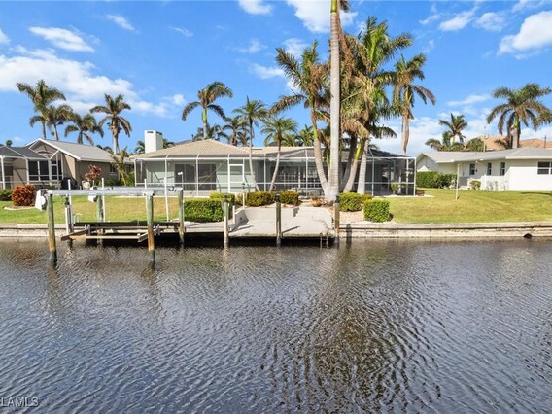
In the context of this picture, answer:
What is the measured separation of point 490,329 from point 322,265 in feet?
21.4

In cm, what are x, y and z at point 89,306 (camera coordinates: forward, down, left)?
(1001, 261, 488)

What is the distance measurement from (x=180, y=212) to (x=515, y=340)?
1414 cm

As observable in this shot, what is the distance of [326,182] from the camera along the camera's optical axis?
2541 centimetres

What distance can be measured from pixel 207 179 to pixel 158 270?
1853cm

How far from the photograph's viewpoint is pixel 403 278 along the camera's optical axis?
12394 millimetres

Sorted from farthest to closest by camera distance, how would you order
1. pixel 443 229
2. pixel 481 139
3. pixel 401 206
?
pixel 481 139, pixel 401 206, pixel 443 229

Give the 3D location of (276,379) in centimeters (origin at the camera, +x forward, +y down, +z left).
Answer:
(646, 295, -1)

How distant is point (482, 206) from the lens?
2417 centimetres

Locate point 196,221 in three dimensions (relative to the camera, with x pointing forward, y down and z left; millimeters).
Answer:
(20691, 768, 4310)

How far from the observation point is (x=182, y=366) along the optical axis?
690cm

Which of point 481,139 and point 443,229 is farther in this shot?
point 481,139

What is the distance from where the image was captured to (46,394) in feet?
20.3

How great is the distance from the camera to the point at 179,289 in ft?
37.6

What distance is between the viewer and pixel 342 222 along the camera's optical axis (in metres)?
20.9

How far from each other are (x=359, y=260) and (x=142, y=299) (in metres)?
8.12

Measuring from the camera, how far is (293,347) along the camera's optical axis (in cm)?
758

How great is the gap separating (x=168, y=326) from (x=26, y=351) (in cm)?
273

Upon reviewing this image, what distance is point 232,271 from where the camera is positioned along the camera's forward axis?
13405 mm

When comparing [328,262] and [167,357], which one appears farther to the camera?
[328,262]

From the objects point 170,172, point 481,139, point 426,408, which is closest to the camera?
point 426,408

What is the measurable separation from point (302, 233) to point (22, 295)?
36.9 ft

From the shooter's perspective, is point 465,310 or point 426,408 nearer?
point 426,408
